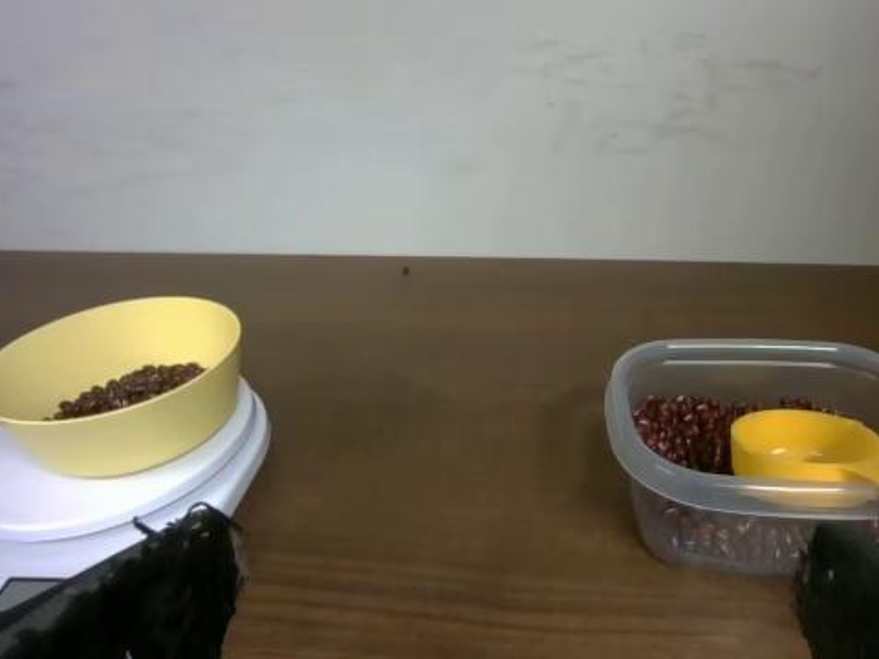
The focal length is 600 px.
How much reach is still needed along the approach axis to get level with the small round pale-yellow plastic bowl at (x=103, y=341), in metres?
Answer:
0.238 metres
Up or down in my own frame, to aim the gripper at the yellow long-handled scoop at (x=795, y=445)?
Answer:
Down
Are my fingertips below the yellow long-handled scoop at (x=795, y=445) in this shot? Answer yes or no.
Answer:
Yes
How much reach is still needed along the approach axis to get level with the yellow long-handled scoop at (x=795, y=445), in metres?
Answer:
0.159 metres
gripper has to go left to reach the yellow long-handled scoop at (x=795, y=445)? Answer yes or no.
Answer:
No
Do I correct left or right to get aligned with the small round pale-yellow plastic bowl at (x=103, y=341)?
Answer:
Left
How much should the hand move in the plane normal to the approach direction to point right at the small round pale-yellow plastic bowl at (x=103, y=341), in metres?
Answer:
0.249 metres to the left, 0.079 metres down
